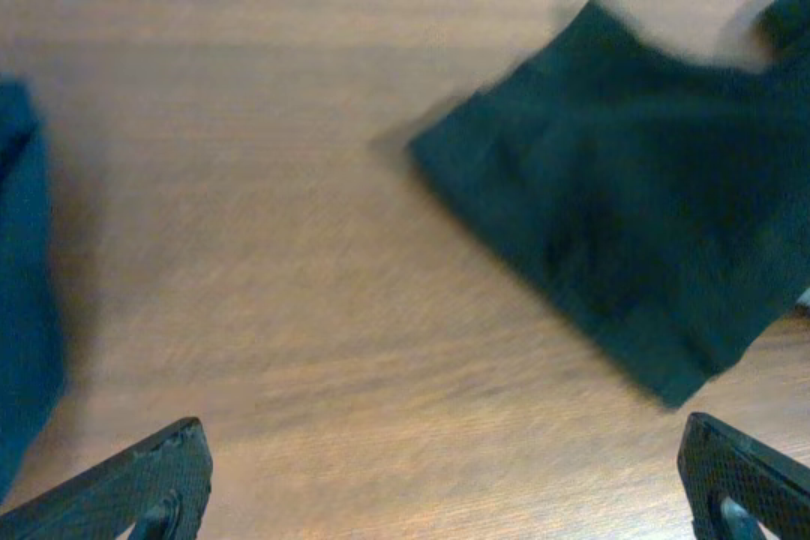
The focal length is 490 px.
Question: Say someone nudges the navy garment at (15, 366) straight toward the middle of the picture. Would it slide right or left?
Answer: right

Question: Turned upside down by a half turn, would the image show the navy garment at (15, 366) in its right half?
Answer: yes

